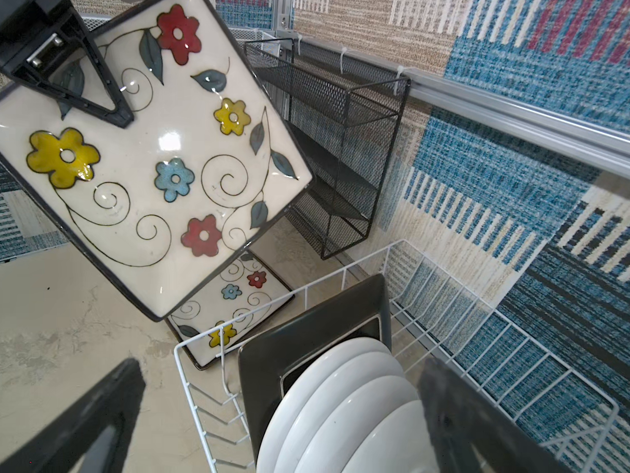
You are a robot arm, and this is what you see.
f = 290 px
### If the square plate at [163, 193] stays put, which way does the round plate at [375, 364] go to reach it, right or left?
left

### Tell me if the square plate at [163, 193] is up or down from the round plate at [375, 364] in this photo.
up

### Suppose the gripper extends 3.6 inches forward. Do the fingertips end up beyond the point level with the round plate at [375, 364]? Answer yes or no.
No.

